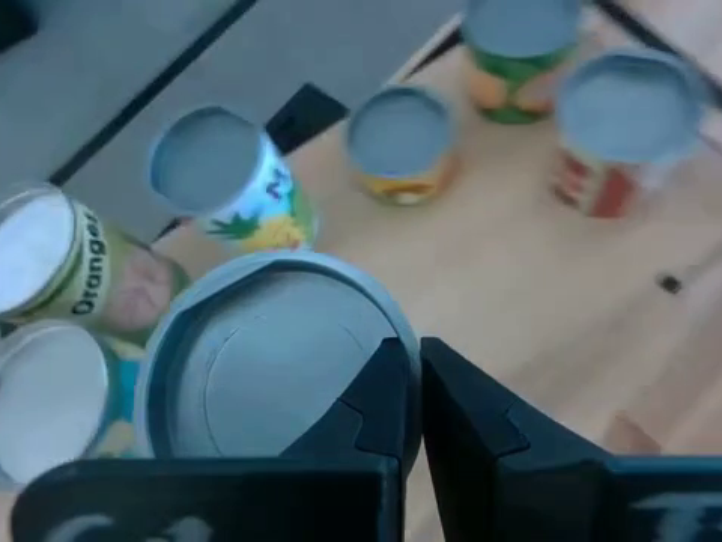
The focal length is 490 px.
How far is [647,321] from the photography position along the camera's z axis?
1.259 feet

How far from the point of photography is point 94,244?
0.23 metres

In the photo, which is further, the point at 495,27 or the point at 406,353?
the point at 495,27

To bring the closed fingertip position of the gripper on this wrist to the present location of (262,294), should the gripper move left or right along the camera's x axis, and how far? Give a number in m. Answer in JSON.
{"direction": "left", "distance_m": 0.035}

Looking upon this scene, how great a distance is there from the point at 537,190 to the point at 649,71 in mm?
80

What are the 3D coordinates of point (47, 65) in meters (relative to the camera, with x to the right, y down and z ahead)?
(-1.262, -0.826, 1.967)

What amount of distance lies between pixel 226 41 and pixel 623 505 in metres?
2.02

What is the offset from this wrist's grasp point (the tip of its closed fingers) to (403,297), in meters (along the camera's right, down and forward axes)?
(0.013, -0.005, 0.173)

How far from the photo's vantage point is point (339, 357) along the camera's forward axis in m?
0.11

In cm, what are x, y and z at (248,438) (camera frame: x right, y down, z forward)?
(-2.6, 3.8, 11.1)

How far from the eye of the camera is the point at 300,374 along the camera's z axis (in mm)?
112

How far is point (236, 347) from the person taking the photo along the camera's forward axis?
11.5 centimetres

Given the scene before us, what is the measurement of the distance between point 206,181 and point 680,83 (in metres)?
0.23

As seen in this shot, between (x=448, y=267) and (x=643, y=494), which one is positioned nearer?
(x=643, y=494)

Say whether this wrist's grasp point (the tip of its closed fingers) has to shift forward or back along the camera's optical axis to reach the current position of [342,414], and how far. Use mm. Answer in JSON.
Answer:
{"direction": "back", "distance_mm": 39}

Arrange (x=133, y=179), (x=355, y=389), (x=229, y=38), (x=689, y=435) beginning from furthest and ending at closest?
(x=229, y=38)
(x=133, y=179)
(x=689, y=435)
(x=355, y=389)

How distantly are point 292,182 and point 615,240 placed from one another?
0.593 feet

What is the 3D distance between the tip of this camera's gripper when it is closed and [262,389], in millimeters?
35

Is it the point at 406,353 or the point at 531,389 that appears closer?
the point at 406,353

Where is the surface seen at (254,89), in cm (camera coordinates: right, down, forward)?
(-36.4, -62.2, 168.1)

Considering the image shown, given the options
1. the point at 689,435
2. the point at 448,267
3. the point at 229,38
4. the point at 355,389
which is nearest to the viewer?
the point at 355,389

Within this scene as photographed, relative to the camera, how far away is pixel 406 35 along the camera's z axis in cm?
162.2

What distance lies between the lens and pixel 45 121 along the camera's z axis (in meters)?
1.85

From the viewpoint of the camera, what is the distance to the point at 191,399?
0.12 meters

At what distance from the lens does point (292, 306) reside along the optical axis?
4.53 inches

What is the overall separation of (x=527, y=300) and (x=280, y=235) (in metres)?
0.14

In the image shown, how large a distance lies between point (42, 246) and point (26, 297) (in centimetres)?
2.5
